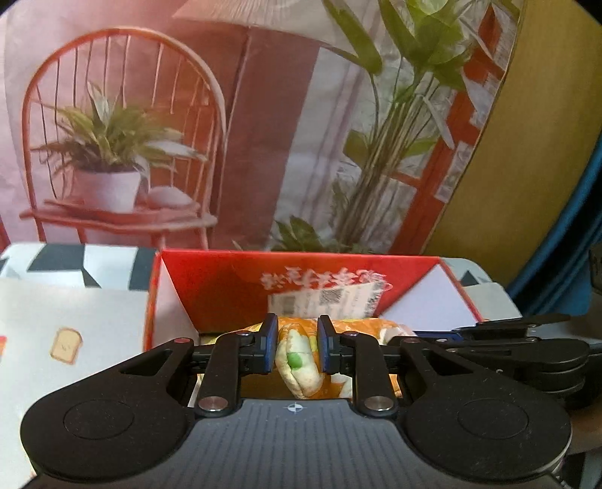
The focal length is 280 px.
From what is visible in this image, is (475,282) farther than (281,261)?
Yes

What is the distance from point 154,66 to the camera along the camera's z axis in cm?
30.0

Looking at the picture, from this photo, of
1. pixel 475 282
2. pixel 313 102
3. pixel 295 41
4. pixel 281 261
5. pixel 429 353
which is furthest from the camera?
pixel 475 282

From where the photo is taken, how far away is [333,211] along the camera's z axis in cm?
53.8

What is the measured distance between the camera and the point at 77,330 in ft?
0.806

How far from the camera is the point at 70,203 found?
0.405 metres

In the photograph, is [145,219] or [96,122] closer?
[96,122]

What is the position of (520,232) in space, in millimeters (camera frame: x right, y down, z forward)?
(559, -55, 531)

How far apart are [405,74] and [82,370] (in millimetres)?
602

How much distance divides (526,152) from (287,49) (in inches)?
21.04

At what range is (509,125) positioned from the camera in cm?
41.6

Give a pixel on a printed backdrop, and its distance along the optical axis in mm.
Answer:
(131, 124), 352 mm

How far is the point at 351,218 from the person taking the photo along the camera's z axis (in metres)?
0.556

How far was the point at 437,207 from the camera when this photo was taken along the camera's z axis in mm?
568

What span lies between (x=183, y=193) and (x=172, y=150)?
84 millimetres

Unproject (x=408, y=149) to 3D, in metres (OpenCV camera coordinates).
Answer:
(0.212, -0.195, 0.467)

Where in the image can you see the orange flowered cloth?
[301, 365]

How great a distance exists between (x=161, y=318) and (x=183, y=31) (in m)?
0.372

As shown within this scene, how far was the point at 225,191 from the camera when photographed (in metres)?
0.472
